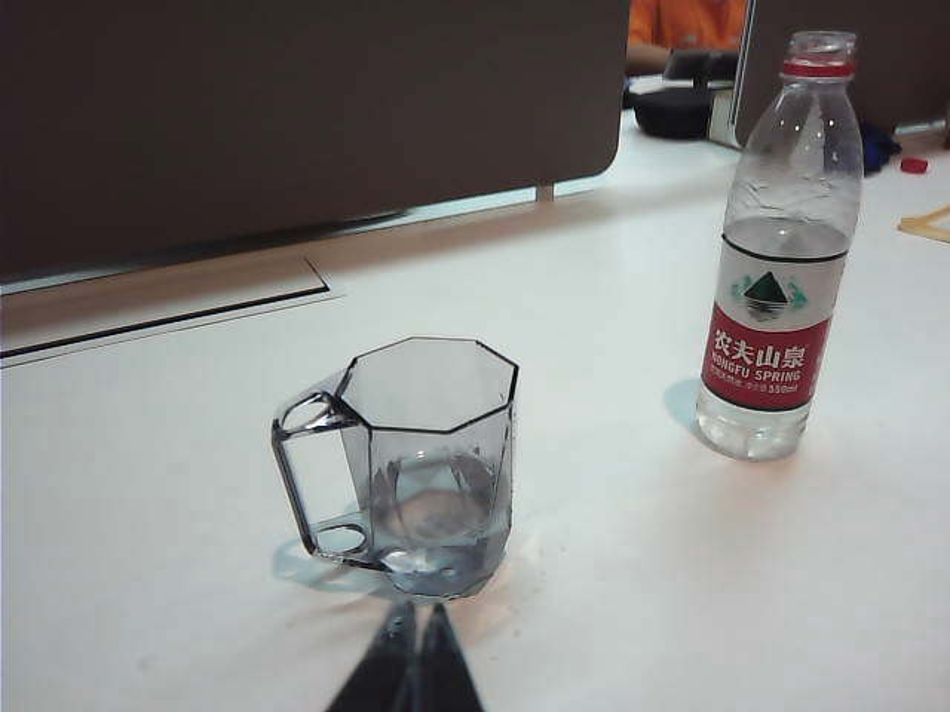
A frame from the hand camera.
<question>How far should the jaws open to grab the mug? In mm, please. Digits only.</question>
<answer>100</answer>
<question>What length does the bottle have? In mm, please. Digits only.</question>
<answer>229</answer>
